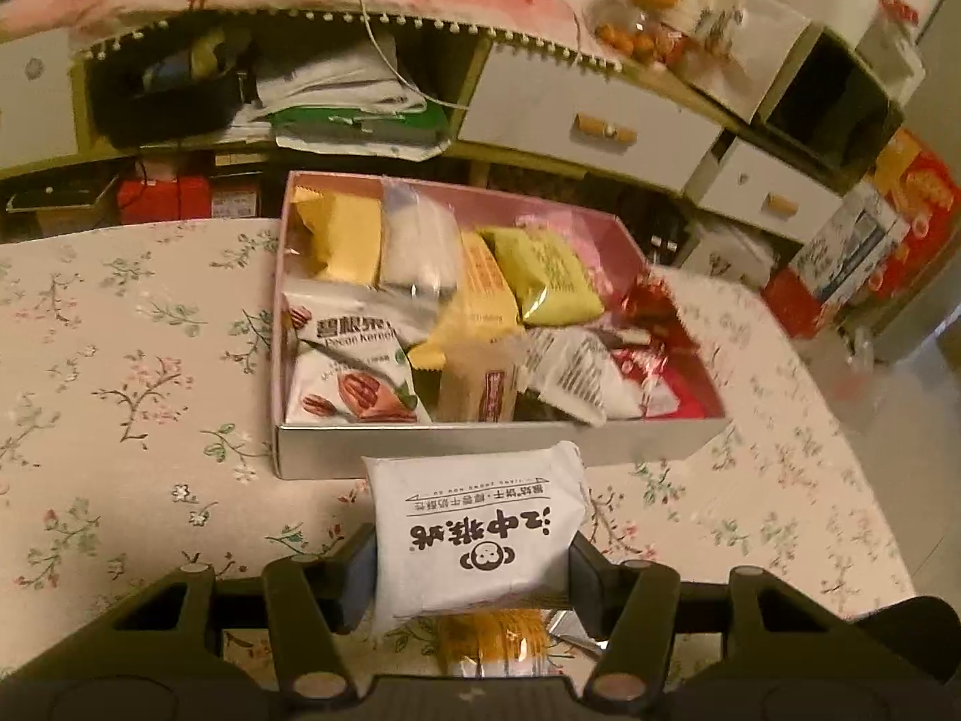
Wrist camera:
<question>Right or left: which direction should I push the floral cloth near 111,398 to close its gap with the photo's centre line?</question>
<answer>right</answer>
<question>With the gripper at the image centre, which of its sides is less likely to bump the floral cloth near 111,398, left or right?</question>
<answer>right</answer>
